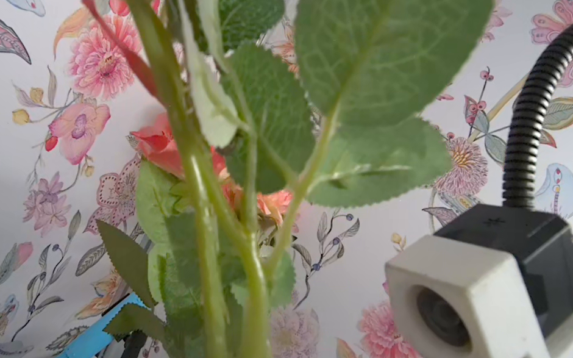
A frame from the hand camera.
From where the camera sits, does the point at (533, 299) lie nearer than the point at (50, 258)?
[A] Yes [B] No
Answer:
A
Work out how far the point at (50, 258) is from the point at (433, 17).
[A] 1294 millimeters [B] 682 millimeters
Answer:
B
What's the camera depth reading for the point at (92, 190)?
[A] 635 millimeters [B] 5376 millimeters [C] 1294 millimeters [D] 2638 millimeters
Answer:
A
Could you estimate how far the point at (469, 225) is from the camera?
[A] 66 millimeters [B] 126 millimeters
Answer:
B
Does the gap between the lens and the point at (433, 17) exceed 200 millimeters?
[A] Yes [B] No
Answer:
B
If you stretched a string from the point at (533, 299) straight to the point at (92, 190), how long would it be?
[A] 649 millimeters [B] 313 millimeters
Answer:
A
The point at (110, 308) — depth?
[A] 819 millimeters [B] 1245 millimeters
Answer:
A
Is distance camera to the point at (152, 48) smaller than 50 millimeters?
[A] No [B] Yes
Answer:
A
